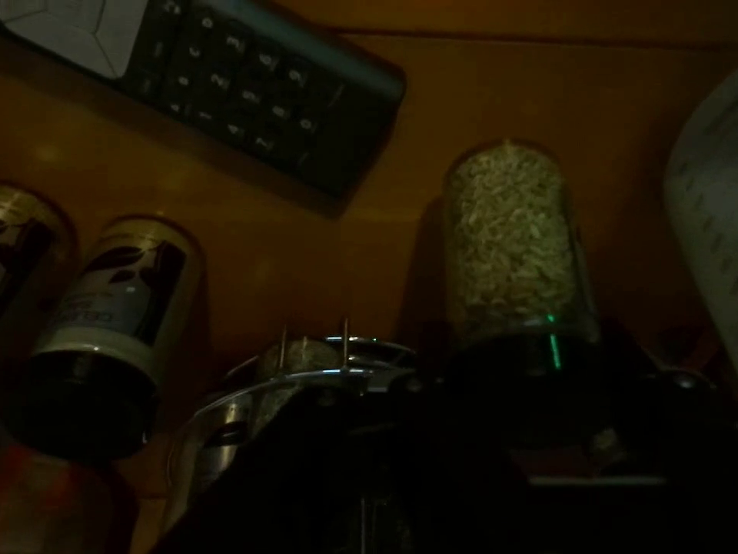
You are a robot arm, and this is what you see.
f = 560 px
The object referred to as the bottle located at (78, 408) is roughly 0.097m long.
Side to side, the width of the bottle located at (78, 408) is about 0.041m.
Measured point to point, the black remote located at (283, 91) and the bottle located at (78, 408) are 0.120m apart.
